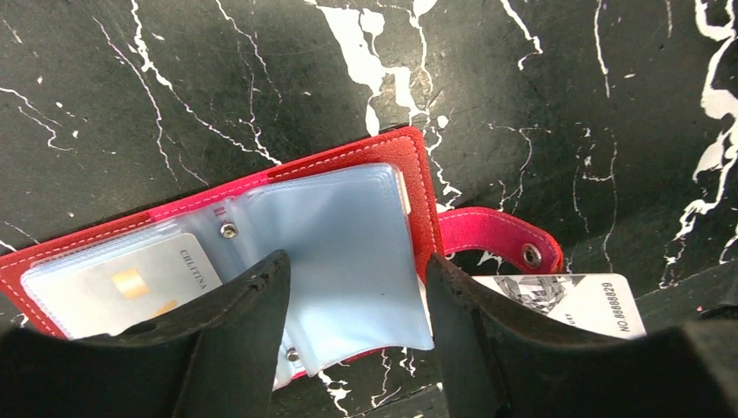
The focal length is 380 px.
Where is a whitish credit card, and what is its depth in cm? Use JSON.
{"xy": [98, 298], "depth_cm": 13.8}
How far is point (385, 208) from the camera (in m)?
0.140
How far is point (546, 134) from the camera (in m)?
0.154
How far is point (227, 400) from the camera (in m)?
0.077
